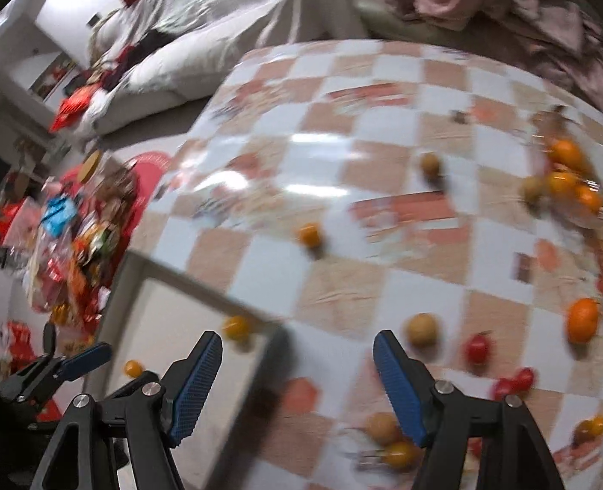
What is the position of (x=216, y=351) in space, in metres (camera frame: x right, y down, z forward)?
(-0.037, 0.046, 0.104)

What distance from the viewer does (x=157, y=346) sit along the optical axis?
231 millimetres

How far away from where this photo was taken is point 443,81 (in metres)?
0.257

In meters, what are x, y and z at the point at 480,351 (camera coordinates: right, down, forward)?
(0.123, 0.069, 0.138)

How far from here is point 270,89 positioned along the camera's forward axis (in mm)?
341

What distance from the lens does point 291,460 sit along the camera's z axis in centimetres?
16.1

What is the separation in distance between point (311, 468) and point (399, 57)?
487 mm

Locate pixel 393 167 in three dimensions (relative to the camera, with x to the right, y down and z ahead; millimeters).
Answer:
(87, -74, 231)

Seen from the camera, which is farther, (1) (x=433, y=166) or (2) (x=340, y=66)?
(2) (x=340, y=66)

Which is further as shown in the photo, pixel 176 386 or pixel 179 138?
pixel 179 138

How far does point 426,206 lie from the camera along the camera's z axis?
0.683ft

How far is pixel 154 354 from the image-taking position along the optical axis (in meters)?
0.228

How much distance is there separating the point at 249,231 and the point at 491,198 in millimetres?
234

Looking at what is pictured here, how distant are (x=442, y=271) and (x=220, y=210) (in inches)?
8.86

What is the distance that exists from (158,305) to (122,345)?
3.24 inches

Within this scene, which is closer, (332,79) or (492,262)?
(492,262)

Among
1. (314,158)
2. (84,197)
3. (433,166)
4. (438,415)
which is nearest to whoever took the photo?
(438,415)

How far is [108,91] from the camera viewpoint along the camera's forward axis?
1234 millimetres

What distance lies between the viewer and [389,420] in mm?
141

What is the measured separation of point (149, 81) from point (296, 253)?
1.468 metres

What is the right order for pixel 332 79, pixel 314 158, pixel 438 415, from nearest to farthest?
pixel 438 415, pixel 314 158, pixel 332 79

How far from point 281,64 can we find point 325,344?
41.8cm

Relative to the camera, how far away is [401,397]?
78 millimetres
